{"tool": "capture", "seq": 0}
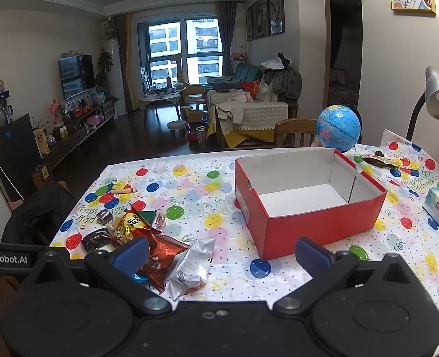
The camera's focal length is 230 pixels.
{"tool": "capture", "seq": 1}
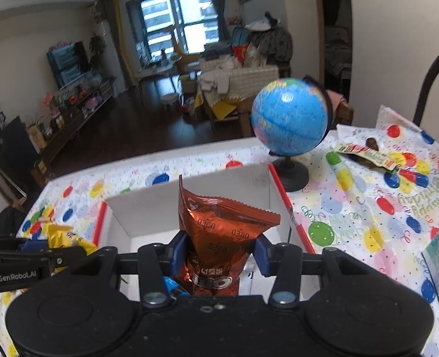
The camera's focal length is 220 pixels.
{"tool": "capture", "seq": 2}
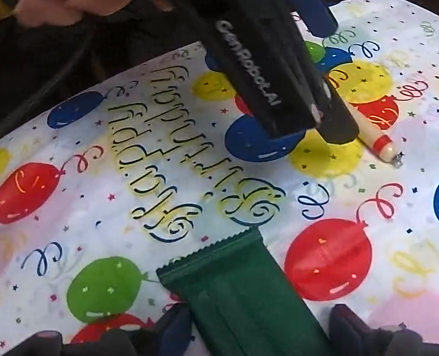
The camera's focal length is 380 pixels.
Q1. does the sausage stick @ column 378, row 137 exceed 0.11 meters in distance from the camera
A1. Yes.

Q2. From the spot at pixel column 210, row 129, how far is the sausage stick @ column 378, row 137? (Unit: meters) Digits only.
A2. 0.1

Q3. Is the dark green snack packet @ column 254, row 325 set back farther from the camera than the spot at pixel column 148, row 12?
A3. No.

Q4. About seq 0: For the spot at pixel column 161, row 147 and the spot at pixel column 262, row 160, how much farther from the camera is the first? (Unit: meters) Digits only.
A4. 2.3

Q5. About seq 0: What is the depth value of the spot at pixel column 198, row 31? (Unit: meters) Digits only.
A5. 4.2

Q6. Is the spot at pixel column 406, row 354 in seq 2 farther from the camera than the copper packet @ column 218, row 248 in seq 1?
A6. No.

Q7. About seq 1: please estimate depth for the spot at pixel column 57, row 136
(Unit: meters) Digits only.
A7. 2.3

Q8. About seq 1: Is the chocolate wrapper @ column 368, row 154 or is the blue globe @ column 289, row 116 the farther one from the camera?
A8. chocolate wrapper

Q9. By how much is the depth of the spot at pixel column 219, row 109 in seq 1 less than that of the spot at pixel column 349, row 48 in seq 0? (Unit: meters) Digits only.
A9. 1.3

